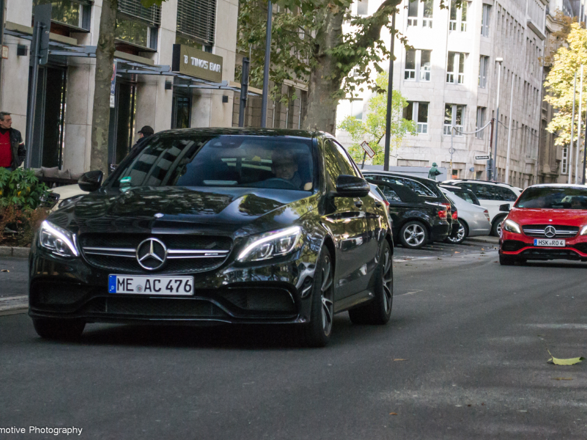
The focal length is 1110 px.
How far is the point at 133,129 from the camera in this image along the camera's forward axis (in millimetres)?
31166

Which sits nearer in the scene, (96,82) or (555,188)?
(96,82)

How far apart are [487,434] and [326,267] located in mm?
2762

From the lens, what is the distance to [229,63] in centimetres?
3560

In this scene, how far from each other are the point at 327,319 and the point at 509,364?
4.27 feet

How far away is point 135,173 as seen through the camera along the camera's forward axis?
8.35 m

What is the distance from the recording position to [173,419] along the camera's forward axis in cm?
509

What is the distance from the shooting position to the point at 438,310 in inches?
436

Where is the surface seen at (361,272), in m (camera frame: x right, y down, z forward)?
(0.54, 0.41, 8.79)

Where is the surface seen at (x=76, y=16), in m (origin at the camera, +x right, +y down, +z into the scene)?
(-5.11, -4.80, 26.18)

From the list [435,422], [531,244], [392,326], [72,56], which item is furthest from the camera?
[72,56]

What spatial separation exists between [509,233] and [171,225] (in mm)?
14344

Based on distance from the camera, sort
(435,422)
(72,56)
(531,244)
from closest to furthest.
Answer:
(435,422), (531,244), (72,56)

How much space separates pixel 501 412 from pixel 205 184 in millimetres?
3229

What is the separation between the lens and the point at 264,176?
820cm

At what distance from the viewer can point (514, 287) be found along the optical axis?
48.4ft

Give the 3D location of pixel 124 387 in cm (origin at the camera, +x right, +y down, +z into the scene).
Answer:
(-89, 88, 586)

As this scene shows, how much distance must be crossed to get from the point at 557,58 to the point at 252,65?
49.4 meters

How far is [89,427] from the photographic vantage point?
484 cm

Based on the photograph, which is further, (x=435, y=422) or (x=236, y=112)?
(x=236, y=112)

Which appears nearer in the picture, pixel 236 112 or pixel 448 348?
pixel 448 348

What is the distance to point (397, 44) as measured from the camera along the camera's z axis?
252 feet

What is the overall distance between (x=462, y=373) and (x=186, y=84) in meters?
27.2
